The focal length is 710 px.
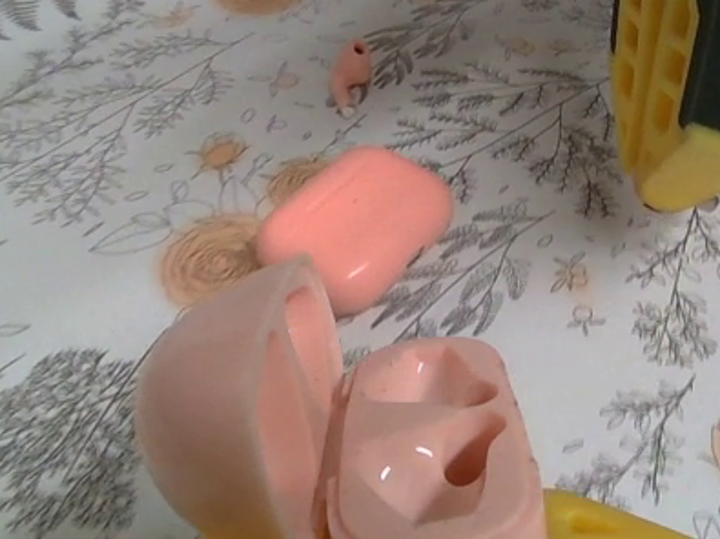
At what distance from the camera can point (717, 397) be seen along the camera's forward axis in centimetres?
18.5

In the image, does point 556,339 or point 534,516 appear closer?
point 534,516

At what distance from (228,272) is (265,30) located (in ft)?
0.47

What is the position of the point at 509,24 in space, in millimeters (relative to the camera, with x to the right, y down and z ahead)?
(67, -110, 313)

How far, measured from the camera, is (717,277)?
21.2 centimetres

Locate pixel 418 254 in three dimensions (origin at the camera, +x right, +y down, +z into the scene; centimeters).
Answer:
(1.8, -0.5, 21.7)

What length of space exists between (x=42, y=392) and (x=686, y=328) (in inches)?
7.26

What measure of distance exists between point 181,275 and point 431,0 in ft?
0.61

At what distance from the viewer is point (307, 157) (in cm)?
26.3

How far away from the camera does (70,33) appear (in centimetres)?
33.1

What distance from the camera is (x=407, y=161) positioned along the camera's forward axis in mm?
229

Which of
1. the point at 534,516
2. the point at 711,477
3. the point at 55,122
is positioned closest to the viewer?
the point at 534,516

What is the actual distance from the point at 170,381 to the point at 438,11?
0.969ft

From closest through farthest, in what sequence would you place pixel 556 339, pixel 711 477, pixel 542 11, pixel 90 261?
pixel 711 477 < pixel 556 339 < pixel 90 261 < pixel 542 11

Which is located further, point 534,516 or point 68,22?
point 68,22

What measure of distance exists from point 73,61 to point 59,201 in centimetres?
8.9

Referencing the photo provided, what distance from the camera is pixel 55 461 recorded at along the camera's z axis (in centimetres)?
19.2

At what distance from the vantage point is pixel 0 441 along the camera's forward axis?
19.8 centimetres

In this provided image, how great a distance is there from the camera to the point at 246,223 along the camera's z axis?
9.59 inches

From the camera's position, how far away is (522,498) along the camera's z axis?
0.203ft

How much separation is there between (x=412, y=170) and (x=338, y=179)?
0.02m

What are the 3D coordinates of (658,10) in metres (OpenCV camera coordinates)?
(0.076, -0.066, 0.172)

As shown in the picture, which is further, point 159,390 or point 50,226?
point 50,226
